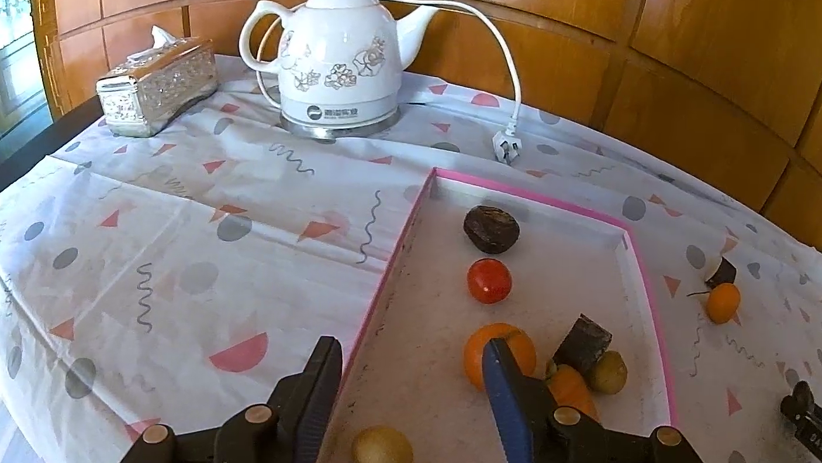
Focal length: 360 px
### I'm about to grab the tomato at 489,281. How wide is it? Round it.
A grasp on the tomato at 489,281 requires a jaw opening of about 3 centimeters.

### Which of these two is further from the camera: the tomato at 489,281, the pink-rimmed tray at 629,251?
Of the tomato at 489,281 and the pink-rimmed tray at 629,251, the more distant from the viewpoint is the pink-rimmed tray.

### Can you measure the white kettle at 343,58 to the pale yellow ball at 383,451? Round it.
Measured in 3D, the distance from the white kettle at 343,58 to the pale yellow ball at 383,451 is 34 centimeters.

### closer one? the green fruit at 609,371 / the tissue box at 159,85
In the depth comparison of the green fruit at 609,371 and the tissue box at 159,85, the closer one is the green fruit.

